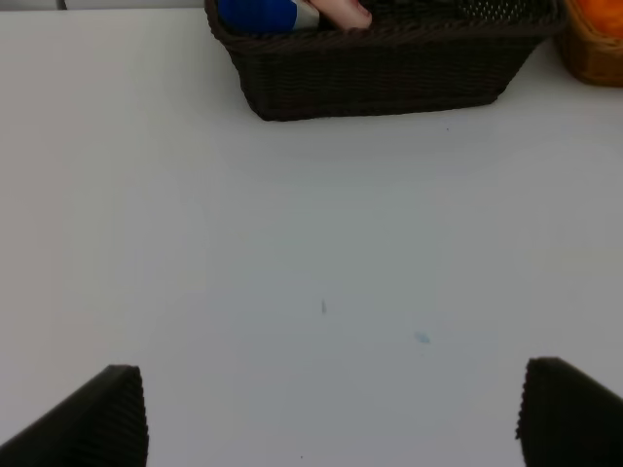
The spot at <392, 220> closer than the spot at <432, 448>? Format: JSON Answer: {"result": false}
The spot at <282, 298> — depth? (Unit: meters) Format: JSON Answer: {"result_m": 0.429}
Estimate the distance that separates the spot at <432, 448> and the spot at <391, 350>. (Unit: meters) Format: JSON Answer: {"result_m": 0.067}
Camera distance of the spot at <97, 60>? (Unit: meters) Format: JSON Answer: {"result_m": 0.570}
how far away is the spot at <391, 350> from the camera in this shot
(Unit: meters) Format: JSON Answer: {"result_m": 0.407}
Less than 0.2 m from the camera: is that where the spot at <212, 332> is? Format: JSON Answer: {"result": false}
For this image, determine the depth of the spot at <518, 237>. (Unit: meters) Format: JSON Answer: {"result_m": 0.470}
